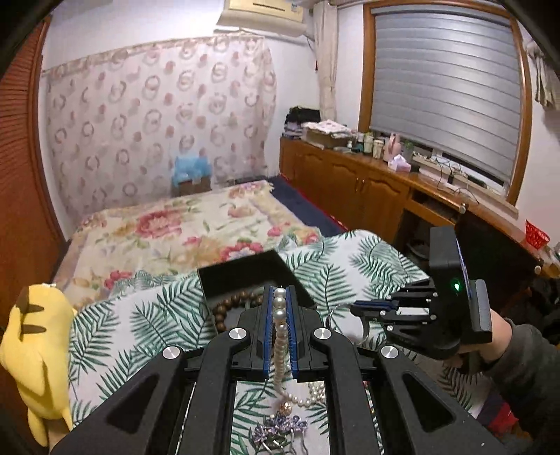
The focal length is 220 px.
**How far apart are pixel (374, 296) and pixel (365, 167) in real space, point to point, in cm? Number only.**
129.2

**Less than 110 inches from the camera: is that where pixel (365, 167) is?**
yes

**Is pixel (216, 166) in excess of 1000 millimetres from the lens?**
yes

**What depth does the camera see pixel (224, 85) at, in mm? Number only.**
1580

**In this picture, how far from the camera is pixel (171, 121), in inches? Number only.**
60.8

